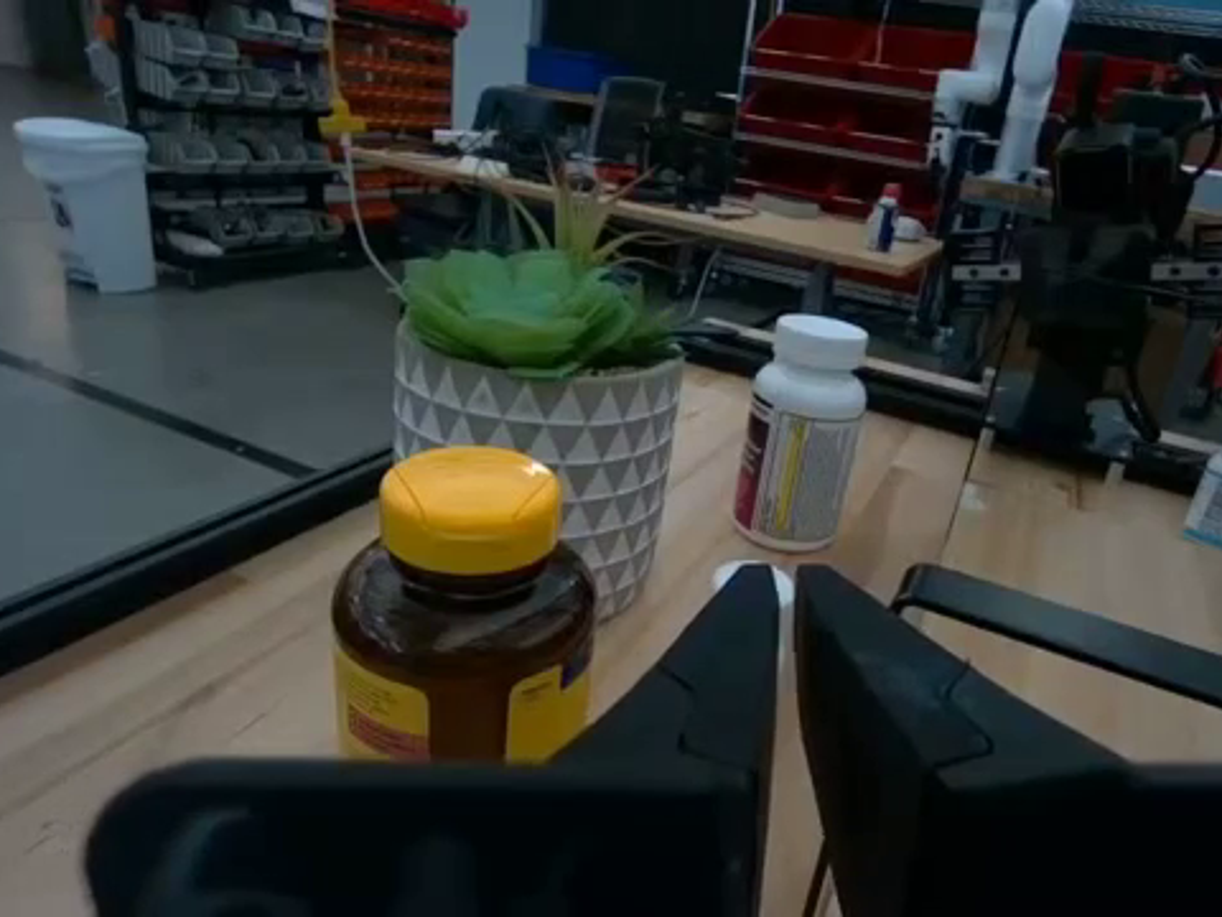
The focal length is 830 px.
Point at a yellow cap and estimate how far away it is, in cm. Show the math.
Location: (469, 495)
Endpoints: (380, 510), (558, 510)
Span in pixels = 558 - 380 = 178 px
Physical span: about 4.4 cm
Depth = focal length * physical span / span in pixels = 830 * 4.4 / 178 = 20.5 cm
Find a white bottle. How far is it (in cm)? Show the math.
Location: (808, 403)
Endpoints: (749, 424), (857, 443)
Span in pixels = sqrt((857 - 749)^2 + (443 - 424)^2) = 110 px
Physical span: about 6.3 cm
Depth = focal length * physical span / span in pixels = 830 * 6.3 / 110 = 47.5 cm
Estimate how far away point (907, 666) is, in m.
0.075
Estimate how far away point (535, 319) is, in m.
0.328
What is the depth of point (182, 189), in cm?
355.0
